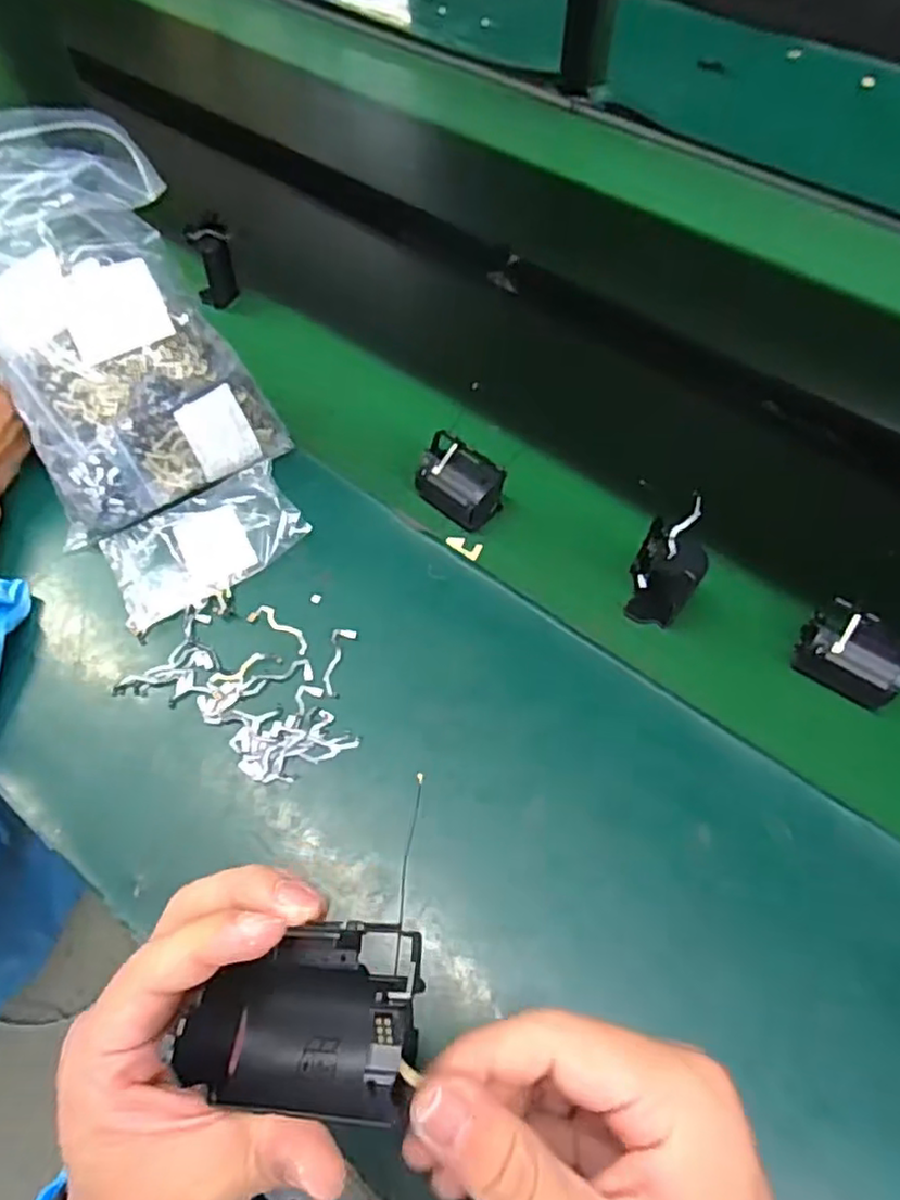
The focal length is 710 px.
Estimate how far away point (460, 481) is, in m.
0.56
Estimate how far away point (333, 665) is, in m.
0.51
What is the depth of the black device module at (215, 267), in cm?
71.4
